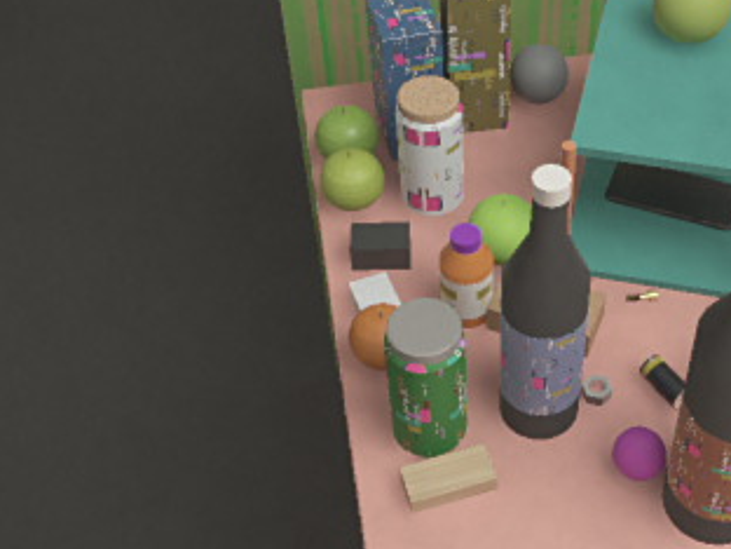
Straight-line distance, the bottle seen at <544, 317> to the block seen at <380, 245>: 0.31 m.
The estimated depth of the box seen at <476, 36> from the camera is 1.28 m.
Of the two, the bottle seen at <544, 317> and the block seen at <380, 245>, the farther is the block.
